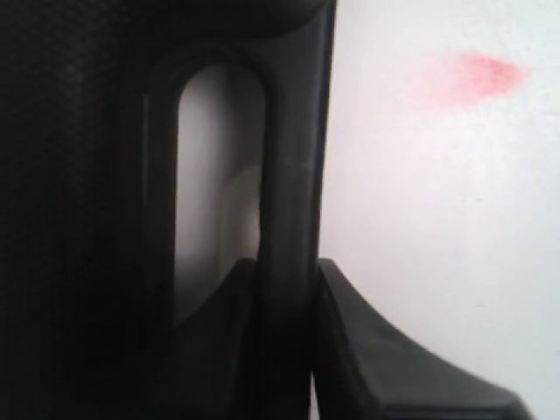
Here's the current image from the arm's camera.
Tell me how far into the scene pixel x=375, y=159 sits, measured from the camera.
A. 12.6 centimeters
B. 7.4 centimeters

A

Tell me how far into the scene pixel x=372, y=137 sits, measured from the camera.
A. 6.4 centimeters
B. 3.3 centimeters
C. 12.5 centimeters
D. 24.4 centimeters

C

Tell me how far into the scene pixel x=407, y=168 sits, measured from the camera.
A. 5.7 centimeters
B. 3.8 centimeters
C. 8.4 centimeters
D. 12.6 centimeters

D

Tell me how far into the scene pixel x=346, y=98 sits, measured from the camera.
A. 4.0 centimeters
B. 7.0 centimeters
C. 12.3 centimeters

C

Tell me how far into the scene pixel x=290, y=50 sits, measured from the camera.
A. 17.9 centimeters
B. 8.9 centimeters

B

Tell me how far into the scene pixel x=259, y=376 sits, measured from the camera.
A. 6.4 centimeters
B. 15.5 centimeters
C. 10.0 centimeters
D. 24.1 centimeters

C

